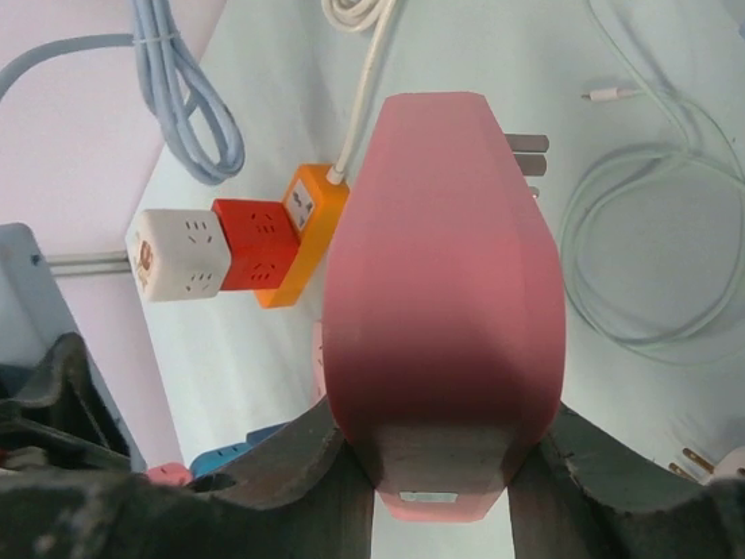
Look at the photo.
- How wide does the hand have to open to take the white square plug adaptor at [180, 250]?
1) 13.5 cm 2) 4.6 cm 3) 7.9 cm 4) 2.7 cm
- 3
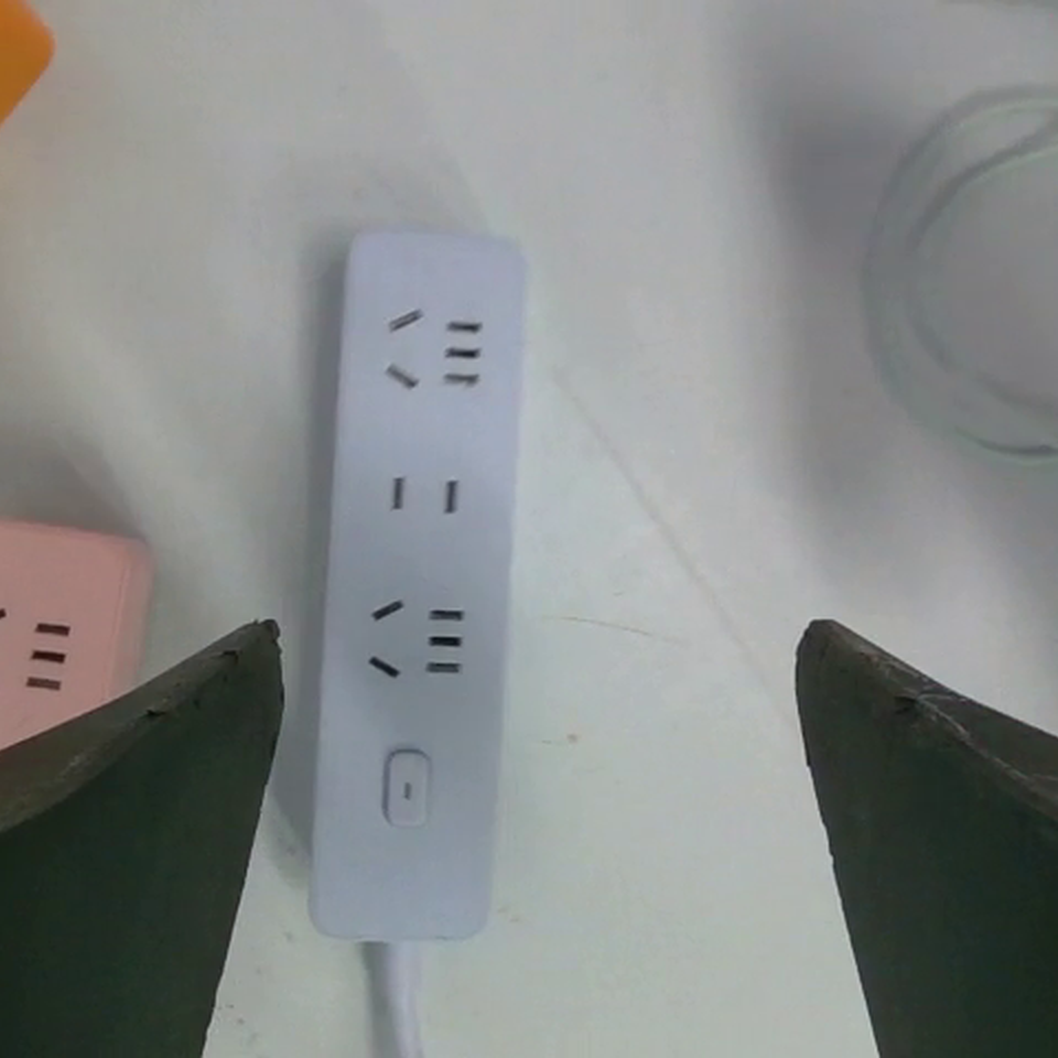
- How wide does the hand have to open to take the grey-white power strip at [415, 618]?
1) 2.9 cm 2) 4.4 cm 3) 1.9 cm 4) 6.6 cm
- 2
